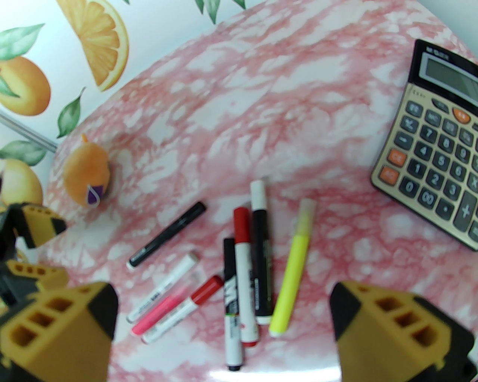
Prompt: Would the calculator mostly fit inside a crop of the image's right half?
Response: yes

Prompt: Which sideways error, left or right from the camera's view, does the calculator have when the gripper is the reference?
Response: right

